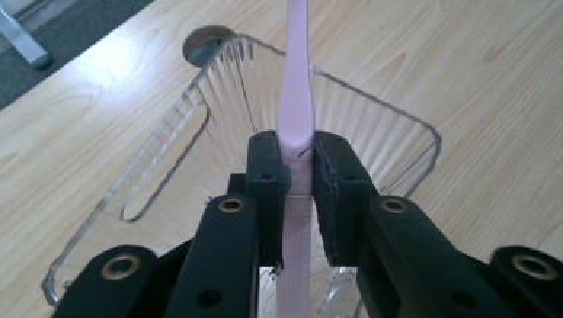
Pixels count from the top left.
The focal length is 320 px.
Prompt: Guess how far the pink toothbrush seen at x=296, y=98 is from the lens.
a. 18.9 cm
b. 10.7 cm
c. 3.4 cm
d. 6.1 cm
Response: b. 10.7 cm

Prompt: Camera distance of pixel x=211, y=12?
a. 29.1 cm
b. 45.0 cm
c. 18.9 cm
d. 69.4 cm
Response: a. 29.1 cm

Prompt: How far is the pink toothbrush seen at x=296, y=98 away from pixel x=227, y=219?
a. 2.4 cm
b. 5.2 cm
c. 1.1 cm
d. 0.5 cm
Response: b. 5.2 cm

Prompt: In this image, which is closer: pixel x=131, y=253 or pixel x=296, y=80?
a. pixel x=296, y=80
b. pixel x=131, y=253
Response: b. pixel x=131, y=253

